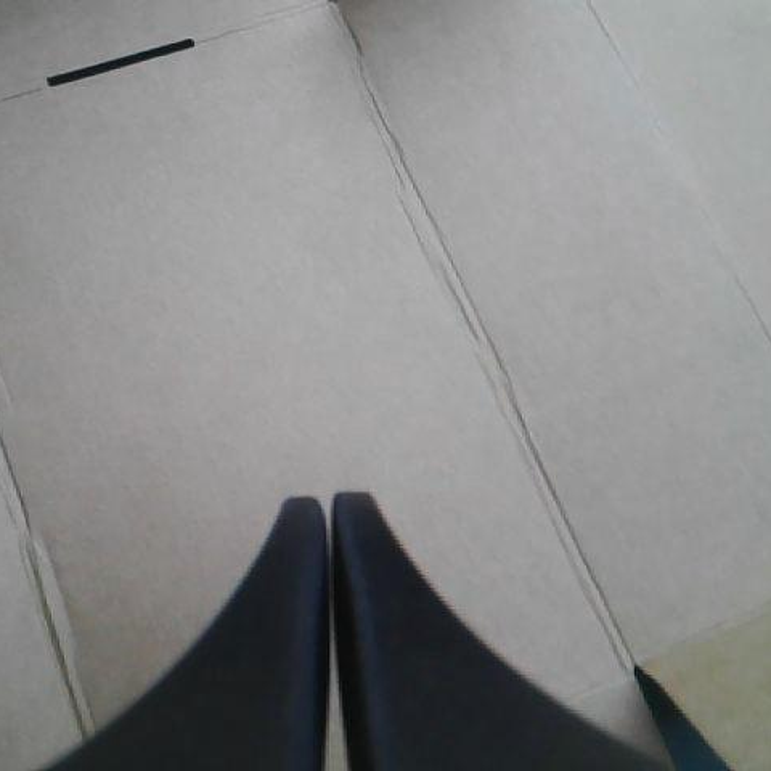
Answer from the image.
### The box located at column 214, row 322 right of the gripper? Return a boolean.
false

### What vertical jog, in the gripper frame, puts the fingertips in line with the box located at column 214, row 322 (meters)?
down by 0.024

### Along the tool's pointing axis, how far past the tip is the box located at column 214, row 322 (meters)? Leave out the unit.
0.177

